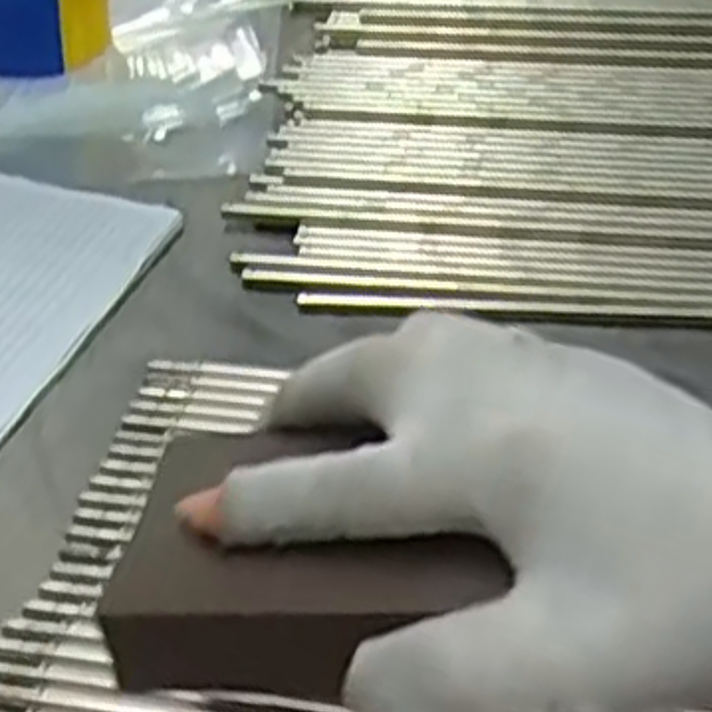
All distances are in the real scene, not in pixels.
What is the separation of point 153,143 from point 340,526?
1.359 ft

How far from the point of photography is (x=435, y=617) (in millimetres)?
244

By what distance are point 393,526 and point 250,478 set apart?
0.04m

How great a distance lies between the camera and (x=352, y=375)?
283mm

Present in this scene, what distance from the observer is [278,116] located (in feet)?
1.98

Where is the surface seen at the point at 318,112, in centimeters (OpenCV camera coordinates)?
(-1.9, -12.1, 59.1)

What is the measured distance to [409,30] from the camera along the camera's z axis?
626mm

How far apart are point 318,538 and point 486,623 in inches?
1.71

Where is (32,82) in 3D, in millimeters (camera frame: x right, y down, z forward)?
(-181, -153, 657)

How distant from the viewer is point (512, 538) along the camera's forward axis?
243mm

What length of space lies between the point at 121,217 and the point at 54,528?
0.621 ft

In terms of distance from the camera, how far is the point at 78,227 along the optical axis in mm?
535

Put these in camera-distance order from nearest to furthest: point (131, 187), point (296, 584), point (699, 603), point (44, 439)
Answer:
1. point (699, 603)
2. point (296, 584)
3. point (44, 439)
4. point (131, 187)

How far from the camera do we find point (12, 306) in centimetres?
48.7

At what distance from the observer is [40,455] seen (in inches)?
17.08

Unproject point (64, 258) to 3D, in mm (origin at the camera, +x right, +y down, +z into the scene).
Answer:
(-126, -42, 511)

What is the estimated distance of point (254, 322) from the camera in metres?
0.48

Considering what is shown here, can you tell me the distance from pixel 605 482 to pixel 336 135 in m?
0.36

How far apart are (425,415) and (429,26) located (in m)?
0.41

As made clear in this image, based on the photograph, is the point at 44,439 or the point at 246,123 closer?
the point at 44,439

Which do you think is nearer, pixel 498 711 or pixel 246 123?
pixel 498 711

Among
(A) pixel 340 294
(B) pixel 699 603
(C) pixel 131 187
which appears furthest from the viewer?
(C) pixel 131 187

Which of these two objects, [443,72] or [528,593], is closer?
[528,593]
